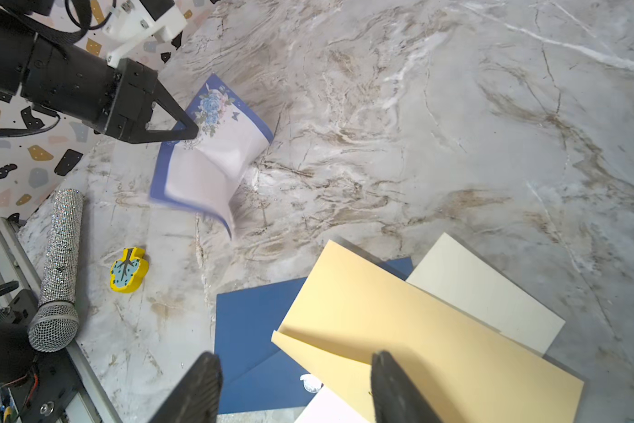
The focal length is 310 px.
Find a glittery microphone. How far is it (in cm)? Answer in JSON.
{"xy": [51, 328], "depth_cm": 36.9}
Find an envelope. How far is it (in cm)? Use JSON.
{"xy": [262, 375], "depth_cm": 30.1}
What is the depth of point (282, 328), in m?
0.299
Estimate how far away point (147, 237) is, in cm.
44.1
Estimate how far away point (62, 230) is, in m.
0.454
